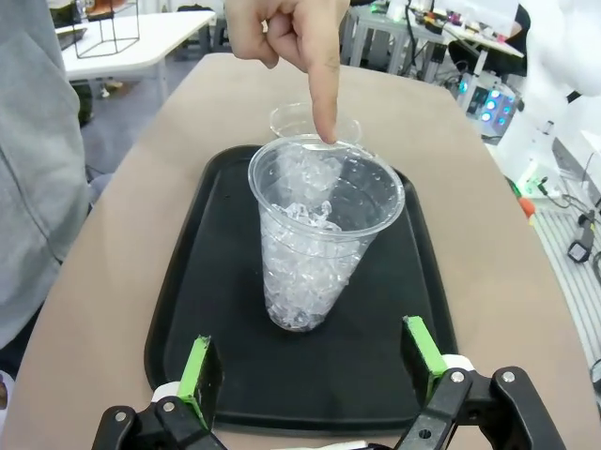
How distant is the spot at (512,20) from the spot at (563,139) (m)? Return JSON.
=> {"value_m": 1.21}
Quick one: depth of the spot at (503,53) (m)? Return JSON.
=> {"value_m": 1.96}
The spot at (512,20) — depth (m)? Return JSON.
=> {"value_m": 1.48}
